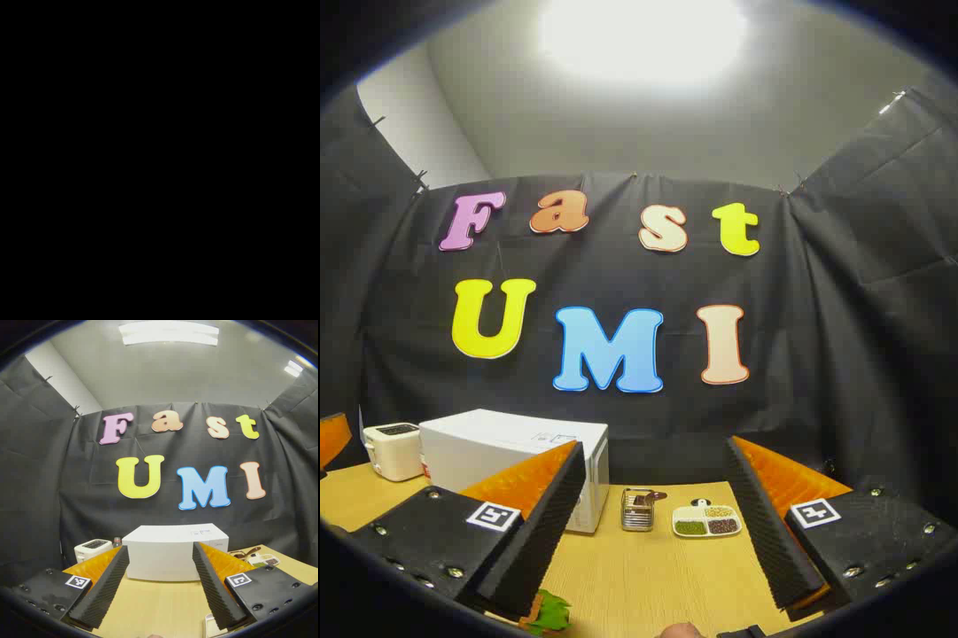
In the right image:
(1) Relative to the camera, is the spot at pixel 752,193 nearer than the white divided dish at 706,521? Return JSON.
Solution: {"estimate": false}
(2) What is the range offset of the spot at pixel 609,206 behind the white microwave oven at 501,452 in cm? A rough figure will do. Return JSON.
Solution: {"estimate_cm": 58}
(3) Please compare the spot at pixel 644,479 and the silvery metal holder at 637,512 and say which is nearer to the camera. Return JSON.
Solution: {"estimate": "silvery metal holder at 637,512"}
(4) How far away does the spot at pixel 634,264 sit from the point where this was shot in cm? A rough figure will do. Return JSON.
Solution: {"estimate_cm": 98}
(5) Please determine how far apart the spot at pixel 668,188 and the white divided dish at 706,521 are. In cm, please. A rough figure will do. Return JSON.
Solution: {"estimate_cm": 133}
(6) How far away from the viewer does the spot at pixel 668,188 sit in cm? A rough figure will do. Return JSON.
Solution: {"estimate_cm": 109}
